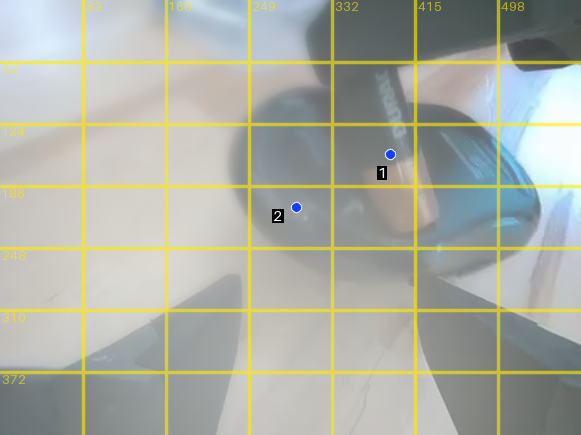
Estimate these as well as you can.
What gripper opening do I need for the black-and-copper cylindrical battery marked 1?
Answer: To grasp the black-and-copper cylindrical battery marked 1, the gripper must open about 1.5 cm.
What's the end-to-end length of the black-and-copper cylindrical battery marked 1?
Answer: Measured end to end, the black-and-copper cylindrical battery marked 1 is approximately 3.8 cm.
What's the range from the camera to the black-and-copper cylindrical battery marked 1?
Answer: The distance between the camera and the black-and-copper cylindrical battery marked 1 comes out to 9.5 cm.
